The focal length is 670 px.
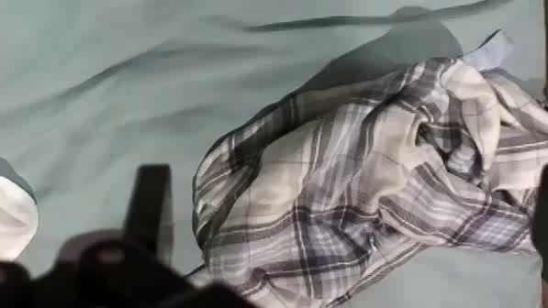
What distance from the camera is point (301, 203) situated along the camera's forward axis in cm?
54.2

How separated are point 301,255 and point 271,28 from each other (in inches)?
7.27

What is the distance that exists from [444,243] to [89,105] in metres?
0.322

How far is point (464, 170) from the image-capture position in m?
0.553

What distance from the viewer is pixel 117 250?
0.384 ft

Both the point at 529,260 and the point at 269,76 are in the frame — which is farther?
the point at 529,260

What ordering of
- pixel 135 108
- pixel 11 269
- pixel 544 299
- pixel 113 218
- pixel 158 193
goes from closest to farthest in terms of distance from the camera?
pixel 11 269 → pixel 158 193 → pixel 135 108 → pixel 113 218 → pixel 544 299

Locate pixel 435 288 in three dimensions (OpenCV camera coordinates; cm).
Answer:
(17.1, 14.3, 73.6)

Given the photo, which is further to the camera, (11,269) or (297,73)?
(297,73)

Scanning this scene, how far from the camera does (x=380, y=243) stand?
22.98 inches

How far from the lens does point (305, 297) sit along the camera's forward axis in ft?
1.830

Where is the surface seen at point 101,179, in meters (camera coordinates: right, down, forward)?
(-0.144, 0.021, 0.553)

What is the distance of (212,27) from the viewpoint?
51.8 centimetres

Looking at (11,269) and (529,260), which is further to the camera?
(529,260)

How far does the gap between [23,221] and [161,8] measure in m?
0.206

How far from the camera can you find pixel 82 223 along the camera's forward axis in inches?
22.38

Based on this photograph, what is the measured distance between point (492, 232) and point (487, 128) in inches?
4.00

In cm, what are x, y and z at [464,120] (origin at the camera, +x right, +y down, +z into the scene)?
(14.8, -2.7, 53.7)

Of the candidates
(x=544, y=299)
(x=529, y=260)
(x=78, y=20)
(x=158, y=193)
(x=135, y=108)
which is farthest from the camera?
(x=544, y=299)

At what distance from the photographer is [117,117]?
532 millimetres

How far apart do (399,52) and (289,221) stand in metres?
0.173

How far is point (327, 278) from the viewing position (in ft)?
1.838

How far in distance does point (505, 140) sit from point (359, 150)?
0.124 m
